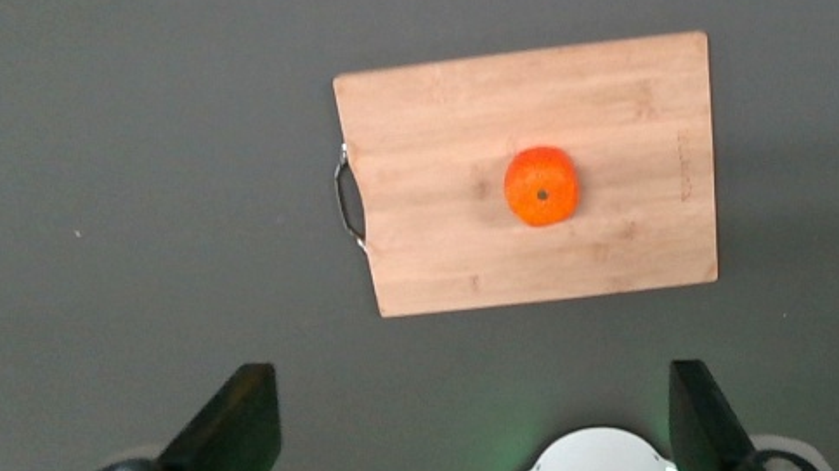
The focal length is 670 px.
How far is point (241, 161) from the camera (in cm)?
62.8
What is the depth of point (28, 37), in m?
0.596
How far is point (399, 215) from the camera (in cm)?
62.9
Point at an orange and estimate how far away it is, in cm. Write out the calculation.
Position in the image: (541, 182)
Opposite edges: (541, 146), (541, 225)
Apparent size = 225 - 146 = 79 px
Real size ≈ 7.0 cm
Depth = focal length × real size / apparent size = 670 × 7.0 / 79 = 59.4 cm
